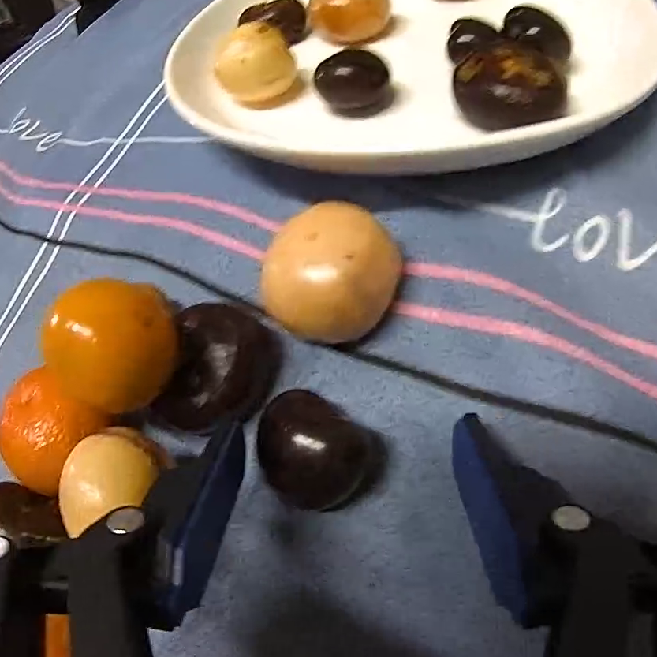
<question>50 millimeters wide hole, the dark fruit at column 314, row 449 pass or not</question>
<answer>yes</answer>
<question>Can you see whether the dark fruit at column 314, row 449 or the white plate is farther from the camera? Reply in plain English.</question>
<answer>The white plate is further.</answer>
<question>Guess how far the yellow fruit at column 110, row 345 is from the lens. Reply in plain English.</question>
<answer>Close to 110 millimeters.</answer>
